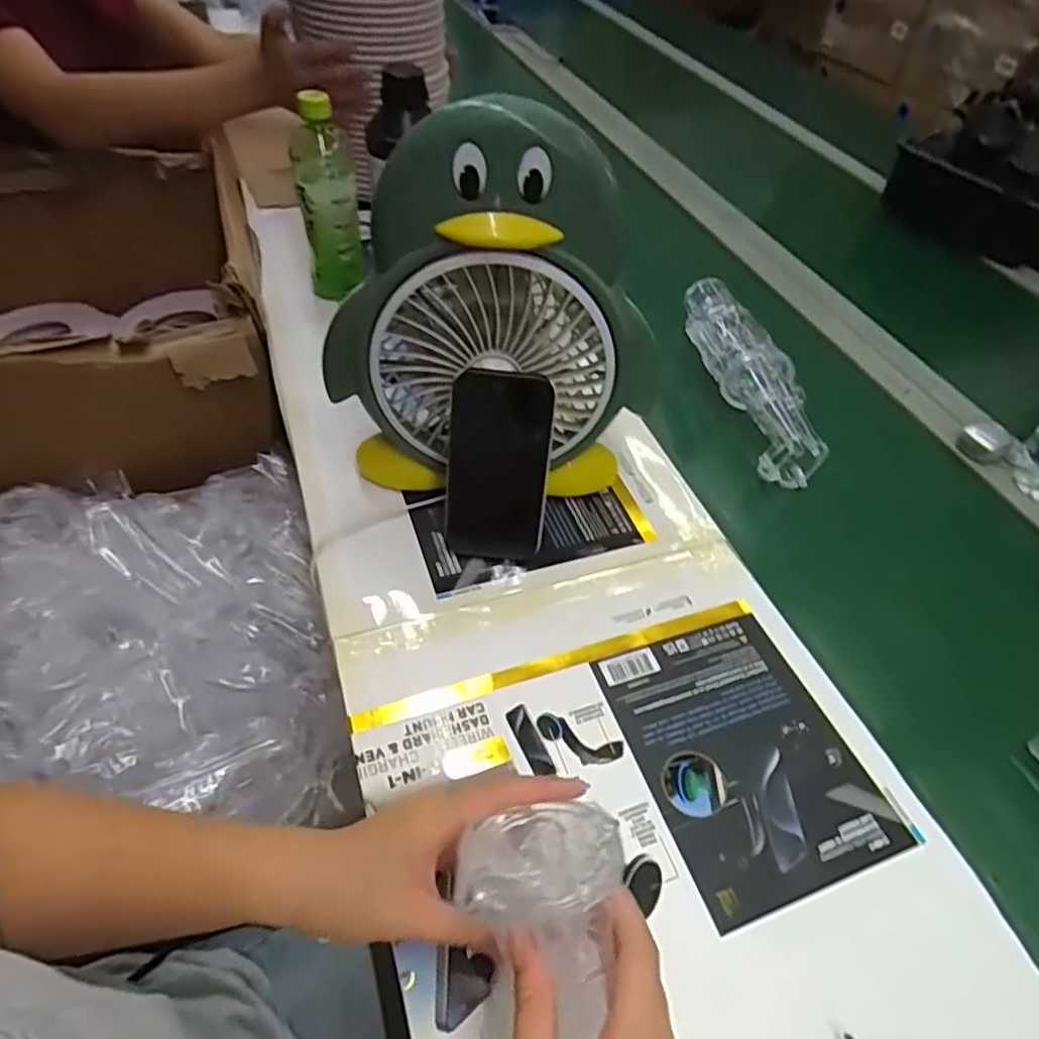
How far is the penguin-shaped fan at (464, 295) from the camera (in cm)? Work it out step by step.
Edge pixels: (445, 107), (445, 470)
Actual span ≈ 27.6 cm
Span in the image = 470 - 107 = 363 px
Focal length ≈ 660 px
Depth = focal length * actual span / span in the image = 660 * 27.6 / 363 = 50.2 cm
